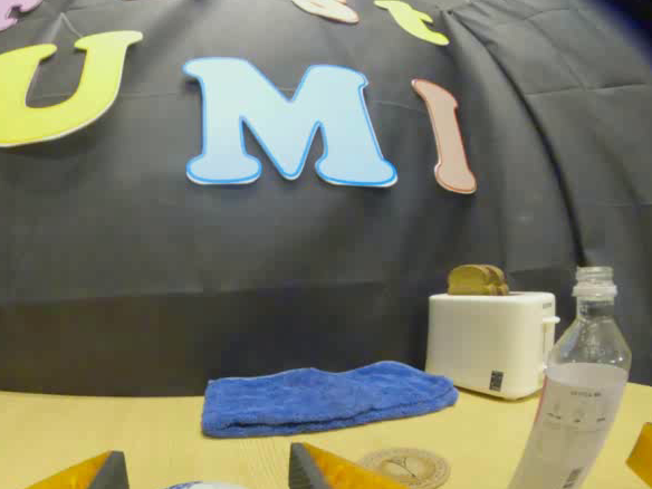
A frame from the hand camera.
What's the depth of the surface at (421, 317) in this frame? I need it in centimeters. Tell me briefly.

From the viewpoint of this photo, the surface at (421, 317) is 68.0 cm away.

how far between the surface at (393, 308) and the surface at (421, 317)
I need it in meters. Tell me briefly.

The surface at (393, 308) and the surface at (421, 317) are 0.072 m apart.

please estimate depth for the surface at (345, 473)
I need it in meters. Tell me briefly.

Relative to the camera, the surface at (345, 473) sits at a depth of 0.108 m.

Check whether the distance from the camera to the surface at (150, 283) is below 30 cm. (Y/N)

N

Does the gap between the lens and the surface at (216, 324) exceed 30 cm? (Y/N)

Y

